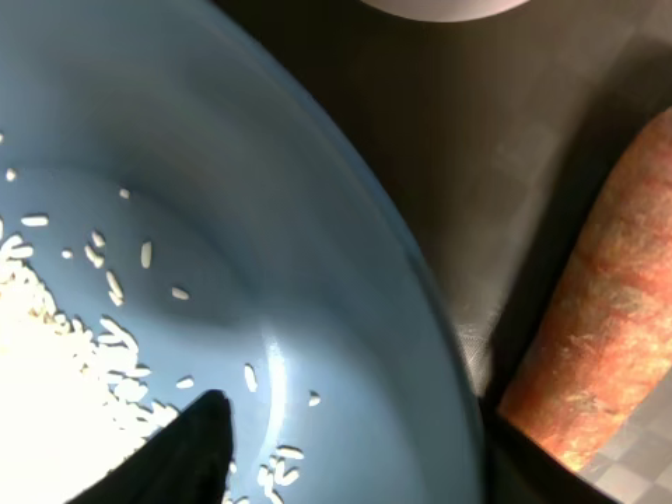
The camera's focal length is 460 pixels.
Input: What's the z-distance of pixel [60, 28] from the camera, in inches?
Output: 3.3in
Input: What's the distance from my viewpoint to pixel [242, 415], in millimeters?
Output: 114mm
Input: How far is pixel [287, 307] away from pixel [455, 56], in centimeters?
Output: 6.6cm
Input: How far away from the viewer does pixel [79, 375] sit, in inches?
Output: 4.5in
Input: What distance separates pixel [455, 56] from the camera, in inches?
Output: 3.8in
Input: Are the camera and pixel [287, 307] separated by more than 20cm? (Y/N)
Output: N
